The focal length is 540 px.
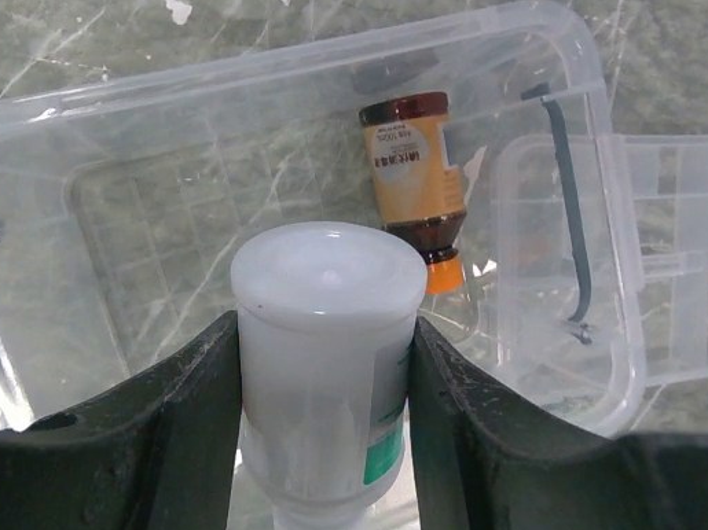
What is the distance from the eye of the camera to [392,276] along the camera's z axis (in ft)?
0.397

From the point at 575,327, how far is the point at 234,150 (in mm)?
187

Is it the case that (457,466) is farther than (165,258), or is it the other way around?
(165,258)

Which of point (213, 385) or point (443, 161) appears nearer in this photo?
point (213, 385)

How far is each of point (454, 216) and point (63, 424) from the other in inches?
8.50

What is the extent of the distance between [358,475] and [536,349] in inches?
9.41

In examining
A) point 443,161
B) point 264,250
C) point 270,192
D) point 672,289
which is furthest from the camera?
point 672,289

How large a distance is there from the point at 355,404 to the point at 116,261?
0.190 m

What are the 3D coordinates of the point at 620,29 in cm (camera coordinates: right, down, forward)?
(16.6, -14.7, 33.2)

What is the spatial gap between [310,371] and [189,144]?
0.622 feet

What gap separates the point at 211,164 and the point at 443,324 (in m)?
0.160

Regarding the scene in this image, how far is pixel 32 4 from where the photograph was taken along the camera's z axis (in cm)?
24.2

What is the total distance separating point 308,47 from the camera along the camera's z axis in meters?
0.165

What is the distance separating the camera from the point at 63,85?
0.249 meters

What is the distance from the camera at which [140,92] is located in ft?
0.526

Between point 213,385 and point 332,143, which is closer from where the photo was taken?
point 213,385

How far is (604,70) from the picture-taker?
0.331 metres

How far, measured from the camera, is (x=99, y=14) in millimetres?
250

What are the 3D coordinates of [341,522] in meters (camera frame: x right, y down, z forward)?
(-0.003, 0.068, 0.141)

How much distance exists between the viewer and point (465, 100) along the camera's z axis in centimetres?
30.8

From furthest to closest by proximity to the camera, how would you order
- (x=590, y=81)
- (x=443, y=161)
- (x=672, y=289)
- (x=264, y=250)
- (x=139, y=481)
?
(x=672, y=289), (x=443, y=161), (x=590, y=81), (x=264, y=250), (x=139, y=481)

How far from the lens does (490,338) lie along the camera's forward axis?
33.0 cm

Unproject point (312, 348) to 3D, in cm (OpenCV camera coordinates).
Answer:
(-0.8, 1.7, 11.1)
